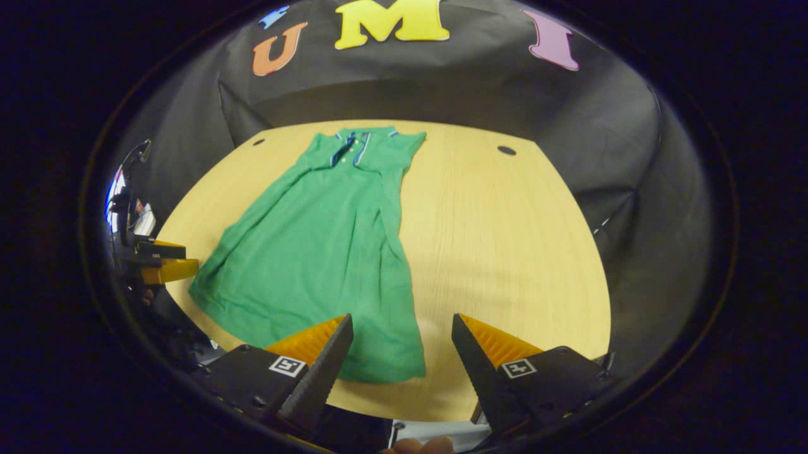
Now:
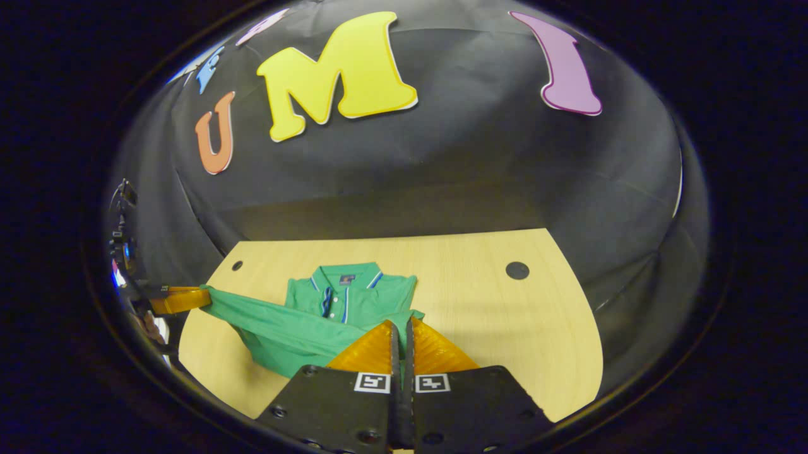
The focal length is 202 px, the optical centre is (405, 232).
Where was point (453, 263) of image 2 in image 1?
[454, 138]
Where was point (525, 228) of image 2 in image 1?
[517, 136]
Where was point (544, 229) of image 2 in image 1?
[533, 142]
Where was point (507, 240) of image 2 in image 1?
[500, 138]
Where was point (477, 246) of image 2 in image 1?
[475, 135]
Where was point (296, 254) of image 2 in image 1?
[322, 129]
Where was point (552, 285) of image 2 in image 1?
[533, 166]
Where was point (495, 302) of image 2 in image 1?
[486, 159]
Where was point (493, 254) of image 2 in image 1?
[487, 141]
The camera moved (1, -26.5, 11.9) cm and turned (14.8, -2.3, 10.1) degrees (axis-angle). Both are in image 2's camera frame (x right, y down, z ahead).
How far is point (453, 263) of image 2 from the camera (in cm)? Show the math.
Match in image 1: (454, 138)
Lens distortion: too large to triangulate
Estimated depth ≈ 43.3 cm
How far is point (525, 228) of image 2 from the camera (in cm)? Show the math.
Match in image 1: (517, 136)
Lens distortion: too large to triangulate
Estimated depth ≈ 46.8 cm
